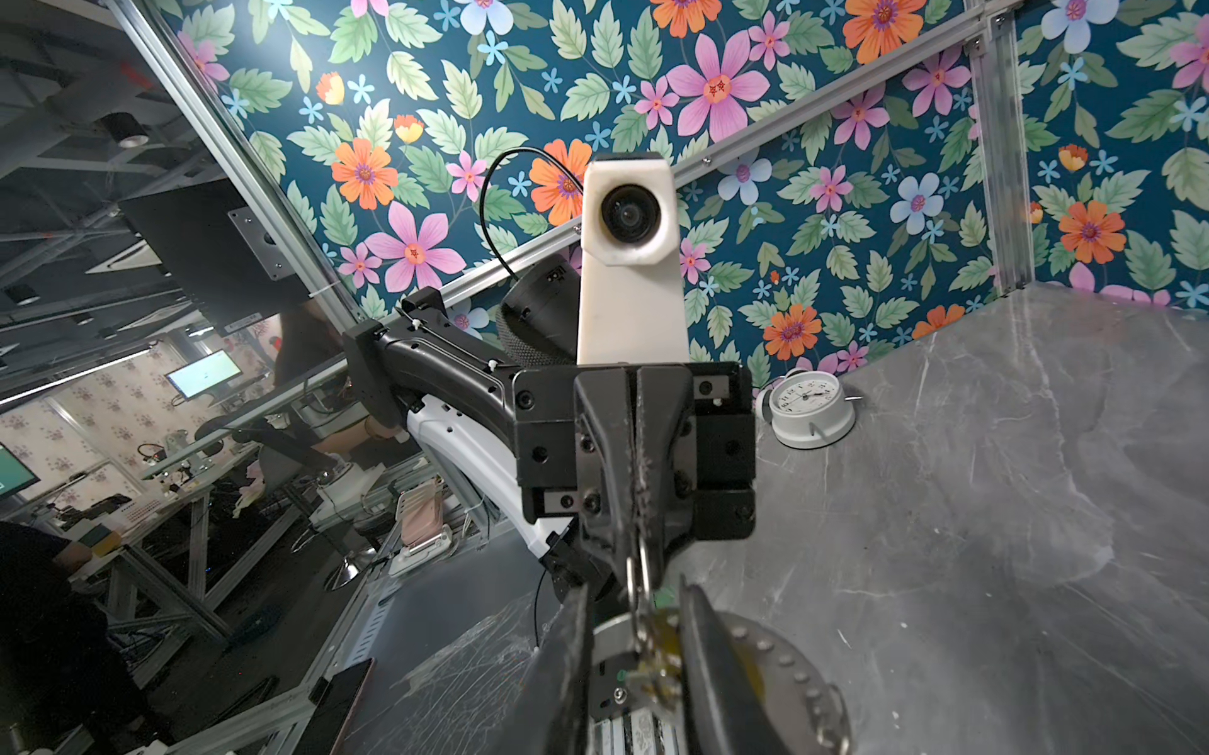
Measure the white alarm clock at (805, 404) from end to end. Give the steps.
Physical span: about 11.7 cm
Opposite edges: (789, 375), (827, 445)
Span in pixels = sqrt((827 - 789)^2 + (445 - 375)^2) = 80 px
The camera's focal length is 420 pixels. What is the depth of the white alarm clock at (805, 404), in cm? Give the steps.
Depth = focal length * physical span / span in pixels = 420 * 11.7 / 80 = 61.4 cm
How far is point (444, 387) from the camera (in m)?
0.347
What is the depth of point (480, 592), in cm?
64.1
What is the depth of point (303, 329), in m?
0.743
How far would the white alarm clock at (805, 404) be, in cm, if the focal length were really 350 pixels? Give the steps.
Depth = focal length * physical span / span in pixels = 350 * 11.7 / 80 = 51.2 cm
